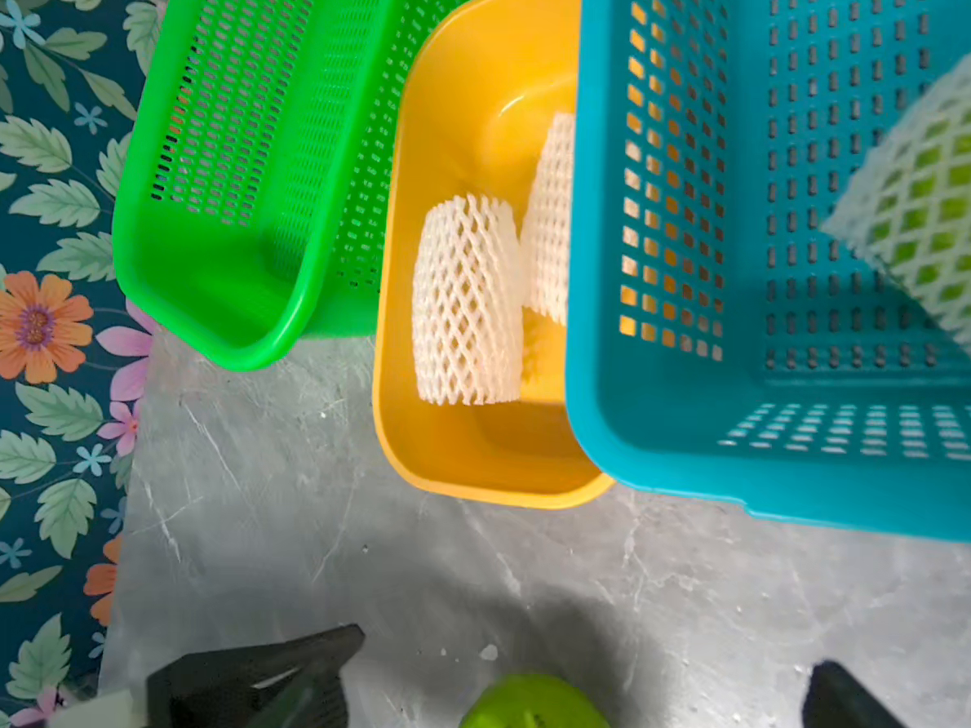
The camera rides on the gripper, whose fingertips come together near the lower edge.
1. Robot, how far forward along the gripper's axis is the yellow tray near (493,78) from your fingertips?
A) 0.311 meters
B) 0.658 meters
A
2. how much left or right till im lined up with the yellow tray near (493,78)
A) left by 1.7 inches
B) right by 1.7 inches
A
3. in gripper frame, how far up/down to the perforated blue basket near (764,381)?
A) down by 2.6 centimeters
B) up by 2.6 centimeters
A
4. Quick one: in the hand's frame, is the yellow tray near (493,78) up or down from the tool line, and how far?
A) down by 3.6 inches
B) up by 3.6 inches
B
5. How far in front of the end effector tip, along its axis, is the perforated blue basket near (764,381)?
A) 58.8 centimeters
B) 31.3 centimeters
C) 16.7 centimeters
C
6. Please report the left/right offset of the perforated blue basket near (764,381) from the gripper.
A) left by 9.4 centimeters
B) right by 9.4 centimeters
B
